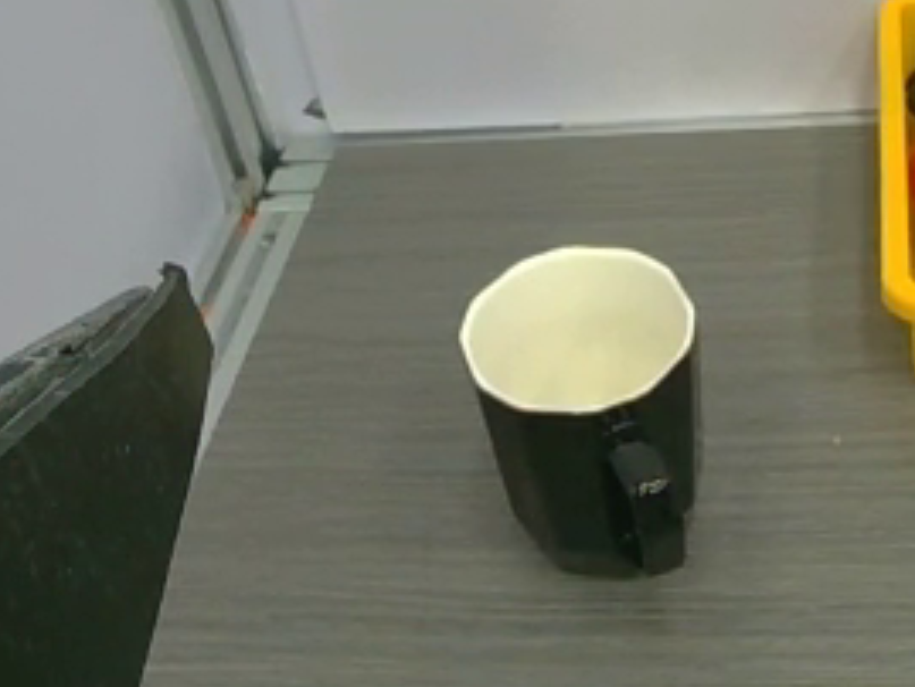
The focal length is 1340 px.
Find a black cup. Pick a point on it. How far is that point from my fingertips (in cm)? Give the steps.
Where the fingertips would meet: pixel (589, 331), depth ≈ 14.9 cm
Black cup: pixel (583, 345), depth ≈ 51.3 cm
Forward = object depth - fingertip depth = 51.3 - 14.9 = 36.4 cm
Right of the fingertips ≈ -1.0 cm
Down from the fingertips ≈ 5.0 cm
Total distance = √(forward² + right² + down²) = √(36.4² + (-1.0)² + 5.0²) = 36.8 cm
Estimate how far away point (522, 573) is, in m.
0.520
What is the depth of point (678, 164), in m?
0.724
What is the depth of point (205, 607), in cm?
52.4
